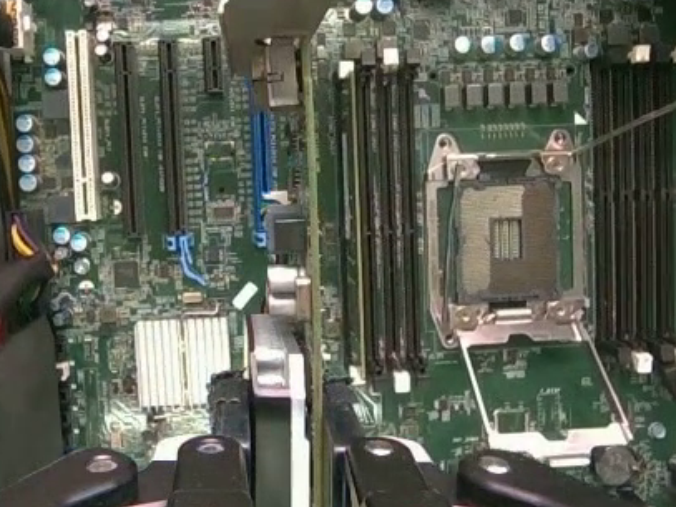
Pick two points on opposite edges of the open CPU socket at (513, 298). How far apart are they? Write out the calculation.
True span: about 7.7 cm
Edges: (430, 314), (586, 285)
Span in pixels = sqrt((586 - 430)^2 + (314 - 285)^2) = 159 px
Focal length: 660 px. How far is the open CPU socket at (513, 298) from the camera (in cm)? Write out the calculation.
Distance from the camera = focal length * true span / span in pixels = 660 * 7.7 / 159 = 32.0 cm
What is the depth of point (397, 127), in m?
0.308
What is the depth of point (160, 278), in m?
0.309
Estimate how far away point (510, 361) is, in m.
0.317
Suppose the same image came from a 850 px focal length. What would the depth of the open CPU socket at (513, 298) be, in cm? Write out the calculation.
Distance from the camera = focal length * true span / span in pixels = 850 * 7.7 / 159 = 41.2 cm
